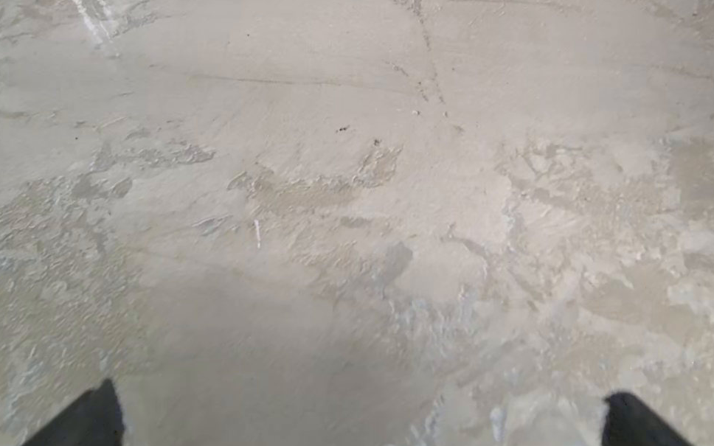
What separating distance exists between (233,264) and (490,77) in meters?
0.14

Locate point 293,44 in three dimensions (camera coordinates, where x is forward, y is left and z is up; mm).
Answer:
(251, 34, 89)

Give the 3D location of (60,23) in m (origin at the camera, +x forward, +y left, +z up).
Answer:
(0.265, 0.166, 0.105)

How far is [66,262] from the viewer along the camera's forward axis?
0.20m

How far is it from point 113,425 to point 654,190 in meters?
0.20

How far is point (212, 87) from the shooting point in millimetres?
238

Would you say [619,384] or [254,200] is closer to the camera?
[619,384]

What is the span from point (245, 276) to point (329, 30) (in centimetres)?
13.4

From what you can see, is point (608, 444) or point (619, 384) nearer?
point (608, 444)

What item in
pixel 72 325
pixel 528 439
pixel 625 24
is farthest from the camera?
pixel 625 24

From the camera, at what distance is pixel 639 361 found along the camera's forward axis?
0.17 metres

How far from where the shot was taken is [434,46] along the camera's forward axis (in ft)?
0.81

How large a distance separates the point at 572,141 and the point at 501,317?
85mm

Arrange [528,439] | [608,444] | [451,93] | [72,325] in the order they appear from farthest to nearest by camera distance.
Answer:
[451,93]
[72,325]
[528,439]
[608,444]

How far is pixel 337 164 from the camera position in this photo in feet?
0.70

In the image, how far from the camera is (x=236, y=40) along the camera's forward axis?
25.4cm

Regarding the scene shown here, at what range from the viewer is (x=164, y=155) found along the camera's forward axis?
21.9 cm

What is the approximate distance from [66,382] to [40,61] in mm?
164

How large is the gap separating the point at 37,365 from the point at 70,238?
0.05m

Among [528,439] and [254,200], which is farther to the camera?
[254,200]

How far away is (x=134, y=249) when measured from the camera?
19.8cm

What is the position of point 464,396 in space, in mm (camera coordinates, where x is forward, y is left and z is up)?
(169, -34, -50)

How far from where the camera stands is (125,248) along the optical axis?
0.649 feet
